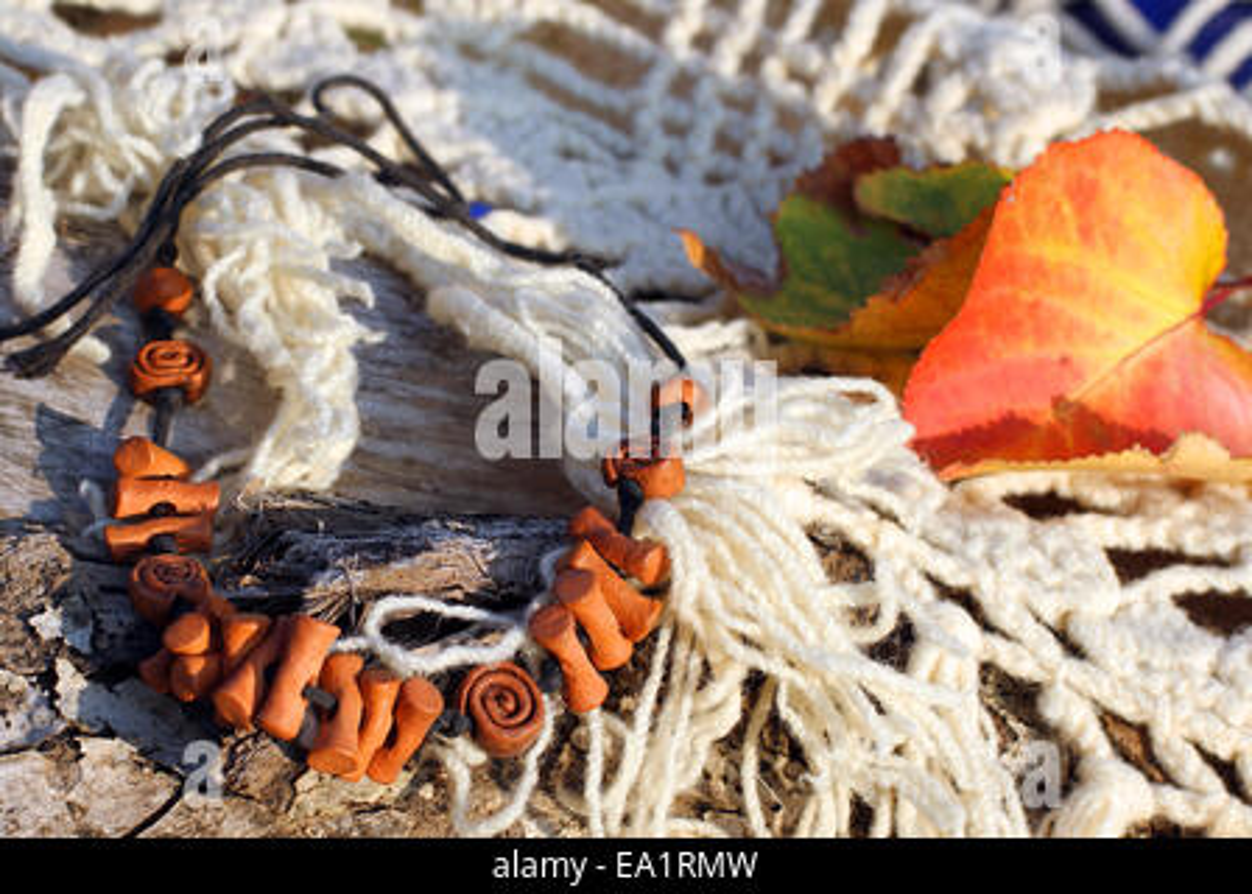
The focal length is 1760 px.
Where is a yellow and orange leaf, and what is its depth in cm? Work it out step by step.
Pixel: (864, 258)
Edges: (755, 317), (1007, 180)
Size in the image = √((1007 − 755)² + (317 − 180)²) = 287 px
Physical size ≈ 5.5 cm
Depth = focal length × physical size / size in the image = 1760 × 5.5 / 287 = 33.7 cm
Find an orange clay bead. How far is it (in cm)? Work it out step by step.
Pixel: (294, 677)
Edges: (275, 736), (317, 621)
Size in the image = √((317 − 275)² + (736 − 621)²) = 122 px
Physical size ≈ 1.7 cm
Depth = focal length × physical size / size in the image = 1760 × 1.7 / 122 = 24.5 cm
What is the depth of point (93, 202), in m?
0.32
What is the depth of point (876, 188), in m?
0.34
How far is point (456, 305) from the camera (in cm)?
30.8
